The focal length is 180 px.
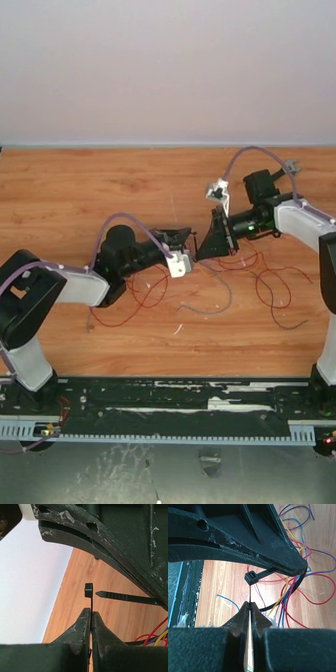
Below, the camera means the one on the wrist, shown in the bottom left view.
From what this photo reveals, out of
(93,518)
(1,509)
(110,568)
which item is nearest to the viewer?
(93,518)

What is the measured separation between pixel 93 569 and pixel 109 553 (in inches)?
12.96

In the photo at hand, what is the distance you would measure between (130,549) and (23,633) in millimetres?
491

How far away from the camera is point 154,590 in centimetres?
11.0

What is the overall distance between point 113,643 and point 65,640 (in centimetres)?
2.3

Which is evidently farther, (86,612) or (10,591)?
(10,591)

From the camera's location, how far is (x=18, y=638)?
20.36 inches

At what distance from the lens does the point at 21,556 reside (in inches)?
21.30

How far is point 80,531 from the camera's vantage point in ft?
0.383

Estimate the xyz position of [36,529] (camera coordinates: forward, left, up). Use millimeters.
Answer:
(574, 154, 188)

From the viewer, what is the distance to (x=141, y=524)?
0.115m

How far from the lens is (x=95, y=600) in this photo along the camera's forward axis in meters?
0.388

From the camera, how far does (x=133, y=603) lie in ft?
0.967

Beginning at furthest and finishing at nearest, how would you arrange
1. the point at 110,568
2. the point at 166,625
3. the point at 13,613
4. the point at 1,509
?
the point at 13,613
the point at 110,568
the point at 166,625
the point at 1,509

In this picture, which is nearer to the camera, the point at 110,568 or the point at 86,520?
the point at 86,520

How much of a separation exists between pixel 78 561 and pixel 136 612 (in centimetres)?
30.2

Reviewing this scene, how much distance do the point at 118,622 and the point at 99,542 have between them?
216 mm

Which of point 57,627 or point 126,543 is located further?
point 57,627

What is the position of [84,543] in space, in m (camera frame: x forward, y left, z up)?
(0.132, 0.000, 0.033)

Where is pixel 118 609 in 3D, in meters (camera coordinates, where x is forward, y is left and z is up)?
(0.318, -0.064, -0.039)

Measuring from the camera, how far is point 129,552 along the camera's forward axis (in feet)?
0.360

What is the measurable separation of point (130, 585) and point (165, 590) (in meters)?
0.213

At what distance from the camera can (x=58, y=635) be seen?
1.503 ft
